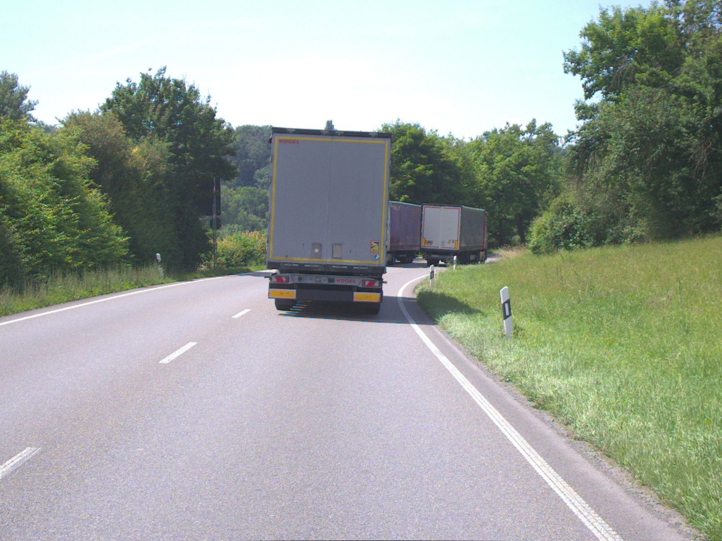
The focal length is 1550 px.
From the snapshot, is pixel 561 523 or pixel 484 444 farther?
pixel 484 444

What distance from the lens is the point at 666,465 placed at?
993 centimetres

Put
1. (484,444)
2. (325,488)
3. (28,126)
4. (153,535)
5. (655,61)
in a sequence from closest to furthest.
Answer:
(153,535) < (325,488) < (484,444) < (28,126) < (655,61)

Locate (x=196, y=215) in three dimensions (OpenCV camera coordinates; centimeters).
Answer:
(-720, -240, 6787)

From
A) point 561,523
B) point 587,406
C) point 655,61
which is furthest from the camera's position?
point 655,61

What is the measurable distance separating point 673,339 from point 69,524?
14597 mm

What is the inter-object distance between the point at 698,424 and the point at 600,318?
15.3 meters

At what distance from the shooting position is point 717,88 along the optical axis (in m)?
69.8

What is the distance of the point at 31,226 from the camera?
1506 inches

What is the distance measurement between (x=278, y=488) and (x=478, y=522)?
60.9 inches

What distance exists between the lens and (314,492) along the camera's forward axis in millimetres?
9645

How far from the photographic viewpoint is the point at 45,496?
9323 millimetres

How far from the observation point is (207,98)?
6713cm

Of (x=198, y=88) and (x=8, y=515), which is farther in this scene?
(x=198, y=88)

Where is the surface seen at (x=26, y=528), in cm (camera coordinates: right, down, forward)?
(-179, 138, 829)

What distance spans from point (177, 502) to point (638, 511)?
8.92 ft

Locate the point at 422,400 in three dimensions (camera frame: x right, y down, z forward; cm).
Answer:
(62, 131, 1561)

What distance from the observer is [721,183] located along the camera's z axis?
228ft

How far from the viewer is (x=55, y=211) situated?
4249 cm

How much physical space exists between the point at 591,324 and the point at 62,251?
1822cm

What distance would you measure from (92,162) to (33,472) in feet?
133

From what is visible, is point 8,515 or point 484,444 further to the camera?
point 484,444

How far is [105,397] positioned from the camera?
49.1ft
